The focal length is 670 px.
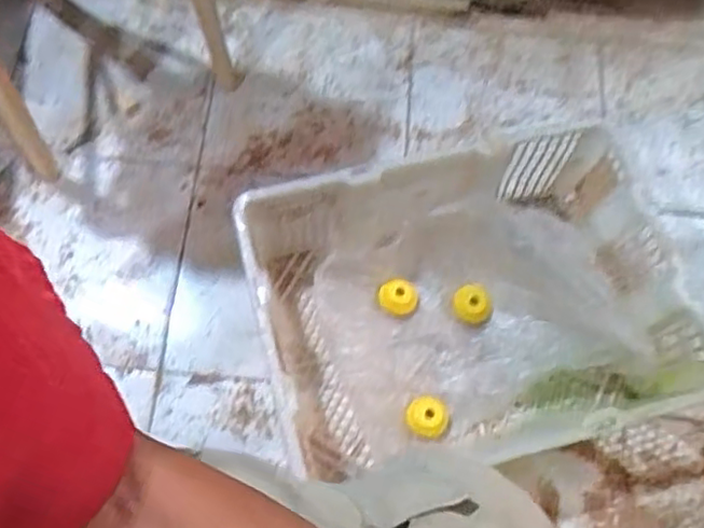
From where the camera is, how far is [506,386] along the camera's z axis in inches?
33.01

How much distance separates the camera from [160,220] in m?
0.949

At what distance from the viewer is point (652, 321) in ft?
2.615

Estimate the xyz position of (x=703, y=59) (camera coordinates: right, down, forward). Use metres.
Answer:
(0.547, -0.318, 1.054)

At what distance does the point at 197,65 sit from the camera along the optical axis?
103.9 cm

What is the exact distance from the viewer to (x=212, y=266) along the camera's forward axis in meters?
0.921

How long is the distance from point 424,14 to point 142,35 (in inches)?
17.89

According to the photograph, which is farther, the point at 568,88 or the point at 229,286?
the point at 568,88

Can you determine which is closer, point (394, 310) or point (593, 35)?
point (394, 310)

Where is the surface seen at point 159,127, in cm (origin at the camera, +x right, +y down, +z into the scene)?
(-29.1, -20.5, 100.8)

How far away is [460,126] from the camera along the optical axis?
1.016 m

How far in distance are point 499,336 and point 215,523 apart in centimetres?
65.8

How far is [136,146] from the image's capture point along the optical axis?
3.277ft

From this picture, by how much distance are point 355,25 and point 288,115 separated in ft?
0.685

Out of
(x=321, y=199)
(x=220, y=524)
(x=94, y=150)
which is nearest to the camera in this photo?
(x=220, y=524)

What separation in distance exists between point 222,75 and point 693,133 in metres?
0.723

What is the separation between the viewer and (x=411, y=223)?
0.900 metres

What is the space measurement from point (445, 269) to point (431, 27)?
0.417 meters

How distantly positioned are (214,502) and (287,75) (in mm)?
867

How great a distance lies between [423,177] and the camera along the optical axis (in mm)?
870

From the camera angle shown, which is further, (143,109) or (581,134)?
(143,109)

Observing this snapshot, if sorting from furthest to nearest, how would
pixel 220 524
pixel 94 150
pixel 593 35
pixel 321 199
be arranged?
pixel 593 35
pixel 94 150
pixel 321 199
pixel 220 524

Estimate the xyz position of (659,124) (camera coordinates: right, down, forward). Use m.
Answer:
(0.474, -0.216, 1.045)
